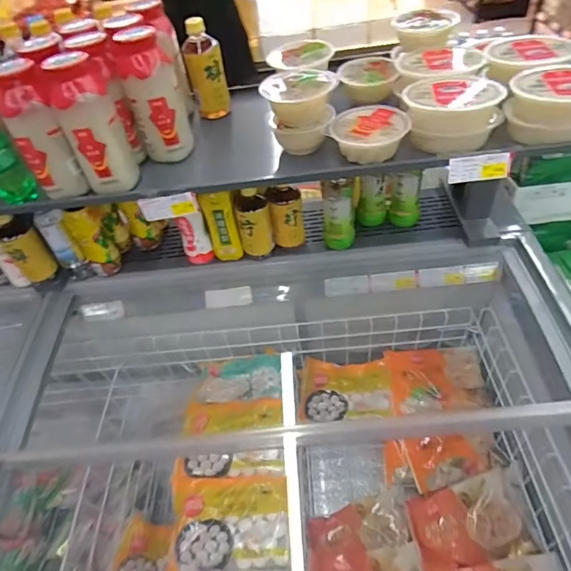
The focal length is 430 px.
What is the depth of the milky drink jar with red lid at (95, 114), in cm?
68.3
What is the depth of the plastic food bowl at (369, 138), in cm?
71.0
